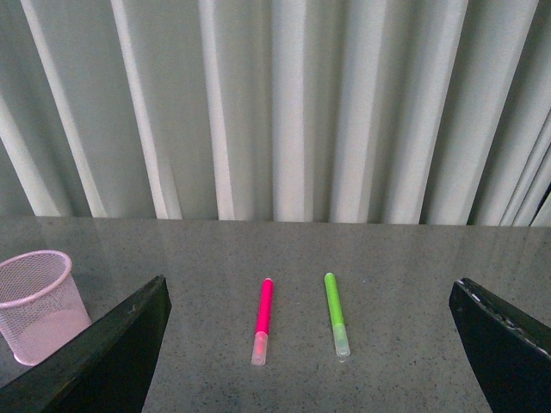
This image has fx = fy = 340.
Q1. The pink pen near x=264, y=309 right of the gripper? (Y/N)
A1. N.

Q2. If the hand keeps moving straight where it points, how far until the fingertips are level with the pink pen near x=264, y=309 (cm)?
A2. Roughly 24.2 cm.

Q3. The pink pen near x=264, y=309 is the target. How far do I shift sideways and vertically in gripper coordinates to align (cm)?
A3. Left by 2.3 cm; down by 26.0 cm.

